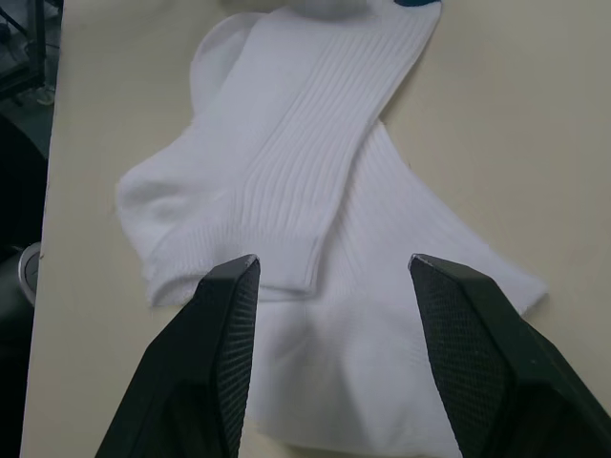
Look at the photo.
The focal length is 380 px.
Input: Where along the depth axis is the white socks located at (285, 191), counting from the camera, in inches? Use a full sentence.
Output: The white socks located at (285, 191) lies at roughly 6 in from the camera.
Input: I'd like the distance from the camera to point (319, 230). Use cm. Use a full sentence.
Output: Seen from the camera, point (319, 230) lies at a depth of 14 cm.
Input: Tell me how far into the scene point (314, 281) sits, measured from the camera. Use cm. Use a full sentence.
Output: The range from the camera to point (314, 281) is 13 cm.
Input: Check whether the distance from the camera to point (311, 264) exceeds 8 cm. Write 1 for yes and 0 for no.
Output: 1
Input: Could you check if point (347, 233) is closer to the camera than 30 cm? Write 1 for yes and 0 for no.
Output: 1
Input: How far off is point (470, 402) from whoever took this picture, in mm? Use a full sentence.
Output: Measured from the camera, point (470, 402) is 69 mm away.
